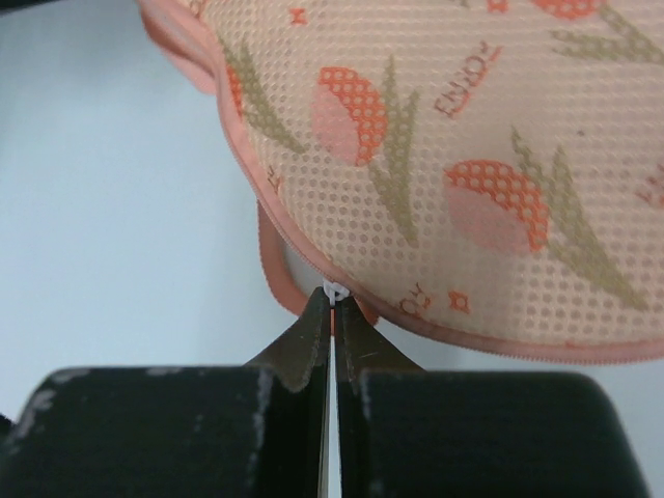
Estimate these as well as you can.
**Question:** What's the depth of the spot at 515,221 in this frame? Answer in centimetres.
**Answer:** Its depth is about 12 cm.

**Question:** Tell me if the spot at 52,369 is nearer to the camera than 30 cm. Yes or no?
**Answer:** Yes

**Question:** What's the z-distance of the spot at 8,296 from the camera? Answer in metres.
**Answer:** Somewhere near 0.24 m.

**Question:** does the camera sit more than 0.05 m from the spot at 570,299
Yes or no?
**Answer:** Yes

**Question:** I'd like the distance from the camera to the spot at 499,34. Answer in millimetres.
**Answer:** I'd say 129 mm.

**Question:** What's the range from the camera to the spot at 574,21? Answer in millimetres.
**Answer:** I'd say 124 mm.

